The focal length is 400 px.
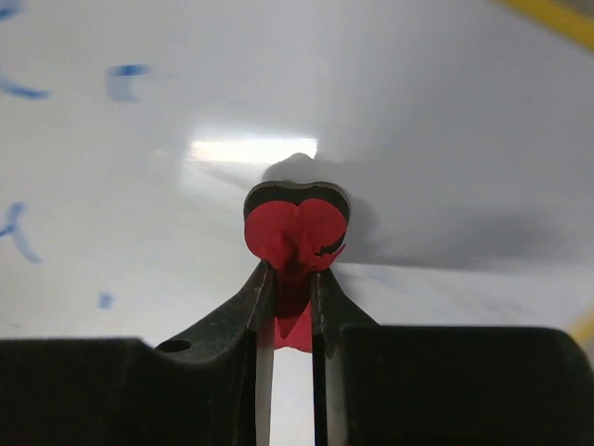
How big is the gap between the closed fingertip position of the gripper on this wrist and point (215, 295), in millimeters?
55

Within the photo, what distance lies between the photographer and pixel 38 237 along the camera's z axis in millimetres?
195

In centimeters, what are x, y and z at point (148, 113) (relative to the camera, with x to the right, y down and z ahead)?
(-5.3, -3.9, 14.6)

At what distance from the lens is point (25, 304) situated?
8.99 inches

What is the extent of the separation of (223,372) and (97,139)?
0.437 ft

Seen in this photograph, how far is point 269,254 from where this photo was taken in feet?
0.435

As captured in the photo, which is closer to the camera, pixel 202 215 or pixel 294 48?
pixel 294 48

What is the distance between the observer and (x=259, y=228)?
13.2 centimetres

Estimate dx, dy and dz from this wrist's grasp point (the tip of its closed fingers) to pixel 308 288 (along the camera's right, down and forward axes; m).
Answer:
(0.003, 0.004, -0.012)

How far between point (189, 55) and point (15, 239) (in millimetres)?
138

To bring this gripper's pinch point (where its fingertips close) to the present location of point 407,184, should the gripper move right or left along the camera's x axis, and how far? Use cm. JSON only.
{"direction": "right", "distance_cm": 3.7}

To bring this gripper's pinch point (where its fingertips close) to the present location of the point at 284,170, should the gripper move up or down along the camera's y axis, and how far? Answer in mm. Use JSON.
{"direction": "up", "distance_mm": 37}

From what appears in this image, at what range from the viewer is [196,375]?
45 millimetres

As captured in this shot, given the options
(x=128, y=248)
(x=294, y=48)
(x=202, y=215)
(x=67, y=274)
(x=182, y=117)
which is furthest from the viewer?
(x=67, y=274)

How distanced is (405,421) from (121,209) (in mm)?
167

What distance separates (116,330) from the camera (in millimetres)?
220

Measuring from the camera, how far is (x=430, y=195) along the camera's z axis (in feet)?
0.444

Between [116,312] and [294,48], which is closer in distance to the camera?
[294,48]

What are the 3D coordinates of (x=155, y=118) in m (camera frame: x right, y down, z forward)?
(-0.051, -0.037, 0.146)

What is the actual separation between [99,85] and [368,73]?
95mm

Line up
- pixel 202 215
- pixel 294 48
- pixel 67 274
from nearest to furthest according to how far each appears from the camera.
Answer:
pixel 294 48
pixel 202 215
pixel 67 274

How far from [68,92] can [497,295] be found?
17.7 cm

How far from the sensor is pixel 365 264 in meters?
0.157

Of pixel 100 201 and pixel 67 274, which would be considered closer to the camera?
pixel 100 201

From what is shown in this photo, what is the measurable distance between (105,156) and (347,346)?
15.3cm

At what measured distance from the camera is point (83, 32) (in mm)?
136

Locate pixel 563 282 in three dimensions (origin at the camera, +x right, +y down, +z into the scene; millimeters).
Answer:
(97, 21, 141)
